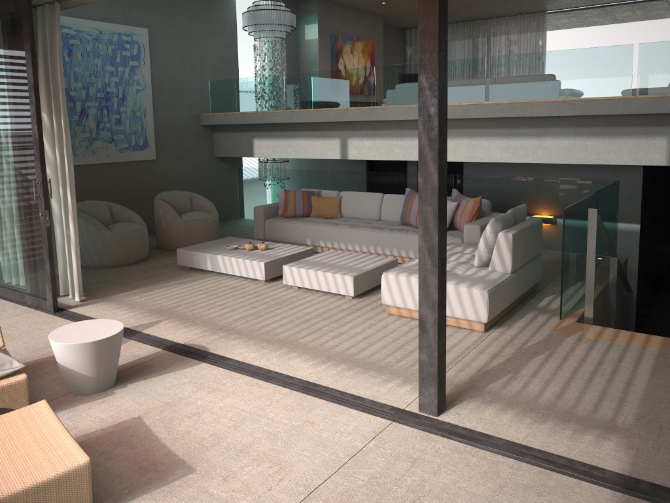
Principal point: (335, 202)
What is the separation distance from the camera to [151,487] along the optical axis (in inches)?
111

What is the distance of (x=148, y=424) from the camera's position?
343cm

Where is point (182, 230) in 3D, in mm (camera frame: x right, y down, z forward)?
(-2145, 392, 8118)

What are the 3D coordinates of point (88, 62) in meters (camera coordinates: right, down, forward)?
(-3.54, -2.01, 8.31)

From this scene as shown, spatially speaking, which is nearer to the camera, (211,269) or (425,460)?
(425,460)

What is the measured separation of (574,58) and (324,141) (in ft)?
12.5

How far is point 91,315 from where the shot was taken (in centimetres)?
542

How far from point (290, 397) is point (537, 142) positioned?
4857 mm

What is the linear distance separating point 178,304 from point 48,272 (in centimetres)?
125

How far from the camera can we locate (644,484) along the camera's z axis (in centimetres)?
274

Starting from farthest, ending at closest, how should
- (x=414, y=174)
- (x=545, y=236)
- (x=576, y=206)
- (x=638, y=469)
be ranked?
(x=414, y=174)
(x=545, y=236)
(x=576, y=206)
(x=638, y=469)

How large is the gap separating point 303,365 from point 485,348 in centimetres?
140

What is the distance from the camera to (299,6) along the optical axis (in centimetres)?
1209

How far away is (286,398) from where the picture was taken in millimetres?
3728

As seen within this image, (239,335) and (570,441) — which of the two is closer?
(570,441)

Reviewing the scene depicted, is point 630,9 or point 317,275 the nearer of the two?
point 317,275

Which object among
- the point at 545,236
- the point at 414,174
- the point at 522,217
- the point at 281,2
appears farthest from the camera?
the point at 281,2

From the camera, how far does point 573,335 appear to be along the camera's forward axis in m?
4.67

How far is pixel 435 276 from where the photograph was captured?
3308 mm

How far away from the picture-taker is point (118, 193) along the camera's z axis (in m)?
8.88

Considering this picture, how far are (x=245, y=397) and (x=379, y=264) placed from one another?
268 cm

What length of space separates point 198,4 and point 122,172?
3260 millimetres

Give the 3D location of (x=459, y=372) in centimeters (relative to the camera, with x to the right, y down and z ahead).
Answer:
(86, 118, 401)
